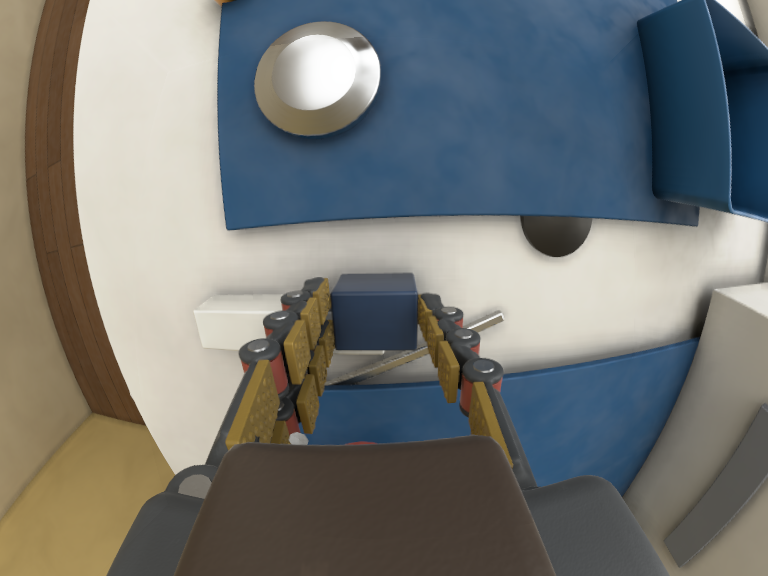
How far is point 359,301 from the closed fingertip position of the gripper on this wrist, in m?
0.019

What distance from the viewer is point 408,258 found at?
213 mm

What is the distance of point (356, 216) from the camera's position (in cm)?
19.2

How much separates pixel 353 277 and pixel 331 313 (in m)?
0.031

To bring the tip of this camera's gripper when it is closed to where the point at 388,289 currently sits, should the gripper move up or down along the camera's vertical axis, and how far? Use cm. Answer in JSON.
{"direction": "up", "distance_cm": 1.9}

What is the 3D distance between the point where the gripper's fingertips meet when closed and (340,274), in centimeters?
6.2

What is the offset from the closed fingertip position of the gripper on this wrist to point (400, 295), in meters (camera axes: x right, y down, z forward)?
(0.014, -0.016, 0.010)

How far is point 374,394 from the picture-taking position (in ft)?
0.742

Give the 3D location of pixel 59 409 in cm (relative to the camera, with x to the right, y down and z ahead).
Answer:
(-191.8, 71.8, 108.6)

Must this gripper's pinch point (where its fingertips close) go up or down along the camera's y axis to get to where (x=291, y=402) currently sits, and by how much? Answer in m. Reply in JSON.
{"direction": "down", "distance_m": 0.024}

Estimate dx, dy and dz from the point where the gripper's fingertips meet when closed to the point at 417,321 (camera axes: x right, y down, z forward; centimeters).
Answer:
(2.4, -0.1, 1.6)

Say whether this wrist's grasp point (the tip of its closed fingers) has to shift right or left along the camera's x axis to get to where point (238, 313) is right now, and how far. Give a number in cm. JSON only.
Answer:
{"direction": "left", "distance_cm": 8.7}

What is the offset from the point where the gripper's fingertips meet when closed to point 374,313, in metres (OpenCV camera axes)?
(0.000, -0.005, 0.014)

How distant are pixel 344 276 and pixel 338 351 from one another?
0.160 ft

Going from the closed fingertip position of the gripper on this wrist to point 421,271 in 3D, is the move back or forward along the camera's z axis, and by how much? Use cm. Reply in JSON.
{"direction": "forward", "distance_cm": 4.8}

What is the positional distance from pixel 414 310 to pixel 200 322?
14.3 cm

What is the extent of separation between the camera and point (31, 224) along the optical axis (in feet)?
3.156

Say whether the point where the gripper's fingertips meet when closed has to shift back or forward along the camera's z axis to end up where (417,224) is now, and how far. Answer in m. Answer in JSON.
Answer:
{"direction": "forward", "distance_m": 0.038}

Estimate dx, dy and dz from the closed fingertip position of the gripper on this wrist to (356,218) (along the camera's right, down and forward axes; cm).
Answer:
(-1.2, -6.3, 2.5)

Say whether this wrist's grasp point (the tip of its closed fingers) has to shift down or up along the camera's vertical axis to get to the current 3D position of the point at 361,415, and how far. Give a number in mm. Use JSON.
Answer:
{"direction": "down", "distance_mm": 78}
